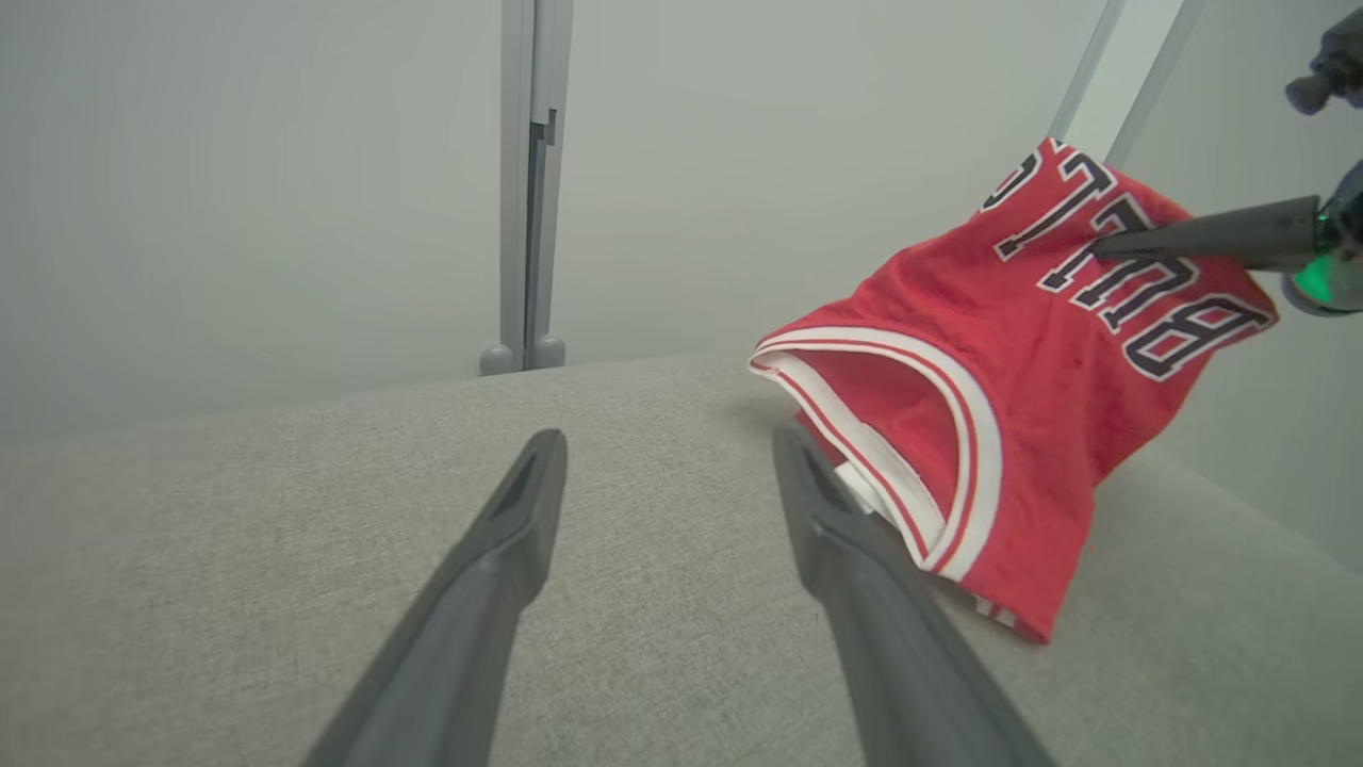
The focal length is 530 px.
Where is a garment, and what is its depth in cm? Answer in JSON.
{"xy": [1001, 365], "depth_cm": 25.8}
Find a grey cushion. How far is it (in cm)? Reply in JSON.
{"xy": [225, 547], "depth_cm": 19.4}
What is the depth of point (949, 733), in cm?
5.2
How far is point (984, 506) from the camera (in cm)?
23.8
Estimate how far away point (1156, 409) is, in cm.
23.6
